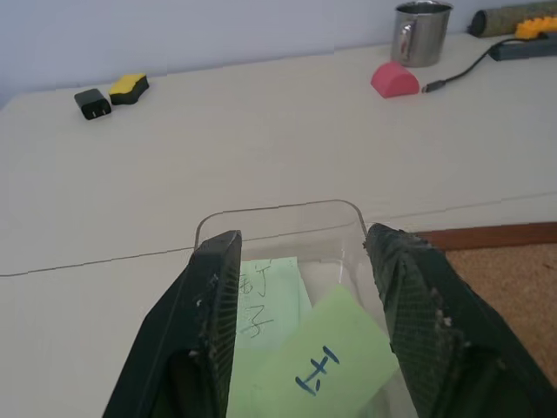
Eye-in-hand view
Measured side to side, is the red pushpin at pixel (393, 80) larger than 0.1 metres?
No
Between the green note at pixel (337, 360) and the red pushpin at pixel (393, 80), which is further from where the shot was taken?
red pushpin
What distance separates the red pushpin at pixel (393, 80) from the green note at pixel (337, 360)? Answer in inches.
15.4
